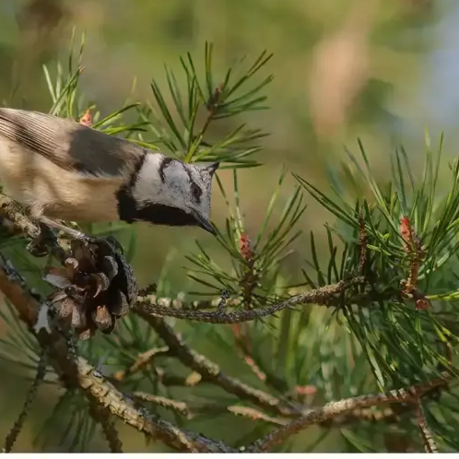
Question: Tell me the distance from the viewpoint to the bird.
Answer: 39.5cm

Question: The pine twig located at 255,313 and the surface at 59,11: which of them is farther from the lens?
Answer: The surface at 59,11

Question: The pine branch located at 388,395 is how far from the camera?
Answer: 35.1cm

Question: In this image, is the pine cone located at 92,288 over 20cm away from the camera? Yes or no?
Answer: Yes

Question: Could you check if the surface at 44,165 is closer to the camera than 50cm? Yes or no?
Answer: Yes

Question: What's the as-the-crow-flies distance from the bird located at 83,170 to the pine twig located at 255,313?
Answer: 9.7cm

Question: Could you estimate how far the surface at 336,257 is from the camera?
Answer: 35.7cm

